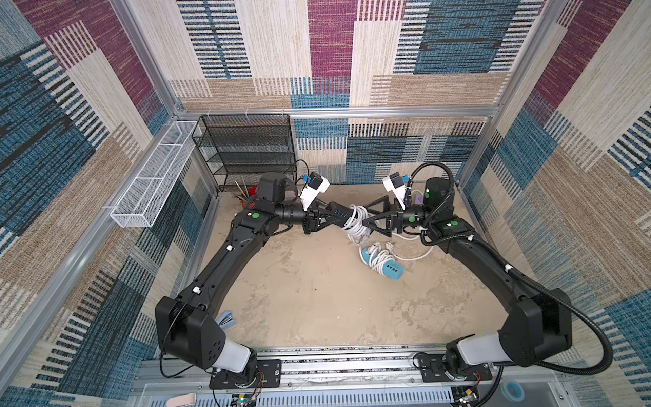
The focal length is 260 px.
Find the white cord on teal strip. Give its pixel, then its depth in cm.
(374, 256), 91.5 cm
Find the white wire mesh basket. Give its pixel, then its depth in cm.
(142, 203), 72.0 cm
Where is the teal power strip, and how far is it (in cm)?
(392, 270), 88.9 cm
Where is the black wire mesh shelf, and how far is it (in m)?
(232, 146), 1.102 m
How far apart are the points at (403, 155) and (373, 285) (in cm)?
59.0
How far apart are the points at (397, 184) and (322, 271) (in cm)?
46.7
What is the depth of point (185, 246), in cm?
102.5
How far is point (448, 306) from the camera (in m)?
0.875
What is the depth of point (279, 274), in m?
0.958
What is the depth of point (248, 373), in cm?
66.1
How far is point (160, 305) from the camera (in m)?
0.419
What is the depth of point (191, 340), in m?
0.412
